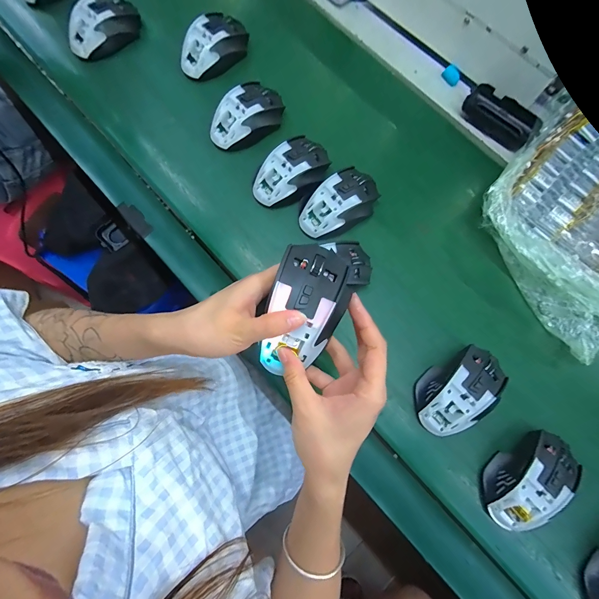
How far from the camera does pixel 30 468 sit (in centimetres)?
18.4

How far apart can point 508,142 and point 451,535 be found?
1.682 feet

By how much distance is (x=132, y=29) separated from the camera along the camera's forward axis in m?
0.492

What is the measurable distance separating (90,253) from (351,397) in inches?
24.82

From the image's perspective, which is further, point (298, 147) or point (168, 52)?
point (168, 52)

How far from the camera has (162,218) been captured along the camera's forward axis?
44.3 centimetres

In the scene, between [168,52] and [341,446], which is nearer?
[341,446]

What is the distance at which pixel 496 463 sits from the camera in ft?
1.183

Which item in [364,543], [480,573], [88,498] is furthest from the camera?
[364,543]

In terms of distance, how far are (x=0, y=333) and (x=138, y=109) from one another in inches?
15.24

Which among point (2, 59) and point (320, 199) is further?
point (2, 59)

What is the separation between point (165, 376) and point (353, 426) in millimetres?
174

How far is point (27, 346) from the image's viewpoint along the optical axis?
0.931 feet

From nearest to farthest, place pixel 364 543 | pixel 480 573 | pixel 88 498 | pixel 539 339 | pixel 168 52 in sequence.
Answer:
pixel 88 498 → pixel 480 573 → pixel 539 339 → pixel 168 52 → pixel 364 543

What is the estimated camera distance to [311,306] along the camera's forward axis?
25.0 cm

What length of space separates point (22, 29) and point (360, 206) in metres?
0.658

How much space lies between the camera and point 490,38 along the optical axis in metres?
0.420

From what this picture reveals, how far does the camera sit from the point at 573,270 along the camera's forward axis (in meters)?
0.361

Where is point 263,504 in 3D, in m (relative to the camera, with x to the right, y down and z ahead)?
(-0.048, 0.269, 0.408)

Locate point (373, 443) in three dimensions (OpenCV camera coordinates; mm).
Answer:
(92, 178, 384)

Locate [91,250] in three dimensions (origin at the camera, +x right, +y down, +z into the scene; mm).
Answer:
(-420, -99, 627)

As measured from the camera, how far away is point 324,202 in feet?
1.334

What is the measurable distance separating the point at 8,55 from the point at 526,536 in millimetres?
1012
